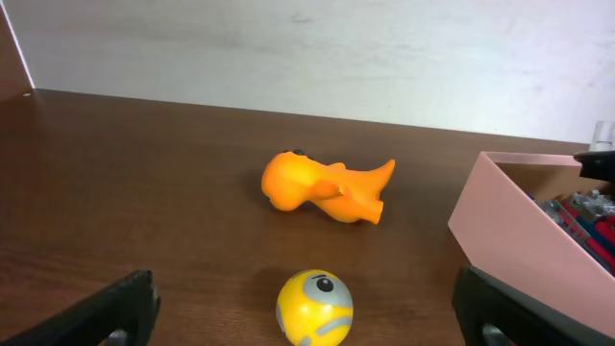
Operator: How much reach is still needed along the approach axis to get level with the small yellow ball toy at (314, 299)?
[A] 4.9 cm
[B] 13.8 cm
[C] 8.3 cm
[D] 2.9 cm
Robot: [C] 8.3 cm
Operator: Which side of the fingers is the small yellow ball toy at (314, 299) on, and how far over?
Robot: right by 0.5 cm
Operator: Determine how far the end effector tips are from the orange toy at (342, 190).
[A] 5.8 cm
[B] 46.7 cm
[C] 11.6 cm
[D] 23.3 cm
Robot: [D] 23.3 cm
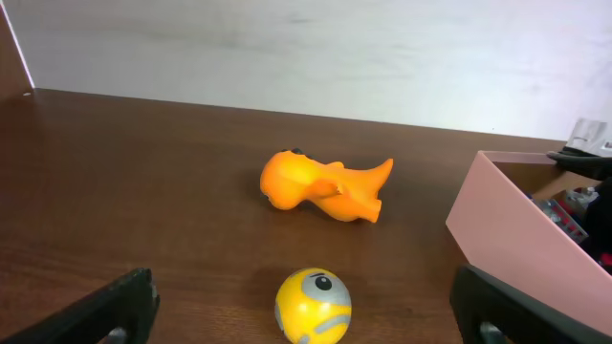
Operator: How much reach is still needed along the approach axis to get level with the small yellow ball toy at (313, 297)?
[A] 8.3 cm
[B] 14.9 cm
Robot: [A] 8.3 cm
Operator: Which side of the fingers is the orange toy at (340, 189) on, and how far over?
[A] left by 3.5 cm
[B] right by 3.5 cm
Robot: [B] right by 3.5 cm
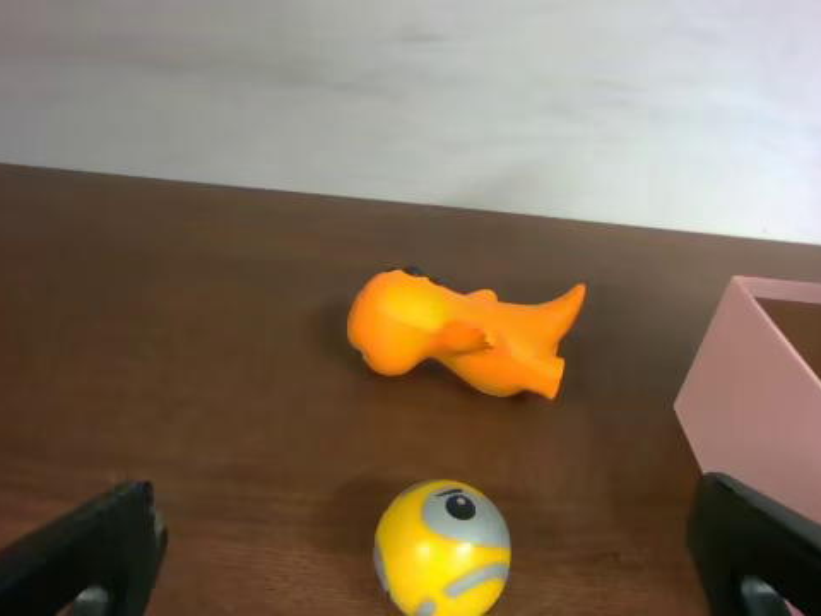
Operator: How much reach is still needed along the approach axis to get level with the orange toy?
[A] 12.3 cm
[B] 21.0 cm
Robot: [B] 21.0 cm
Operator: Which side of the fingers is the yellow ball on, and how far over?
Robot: right by 0.5 cm
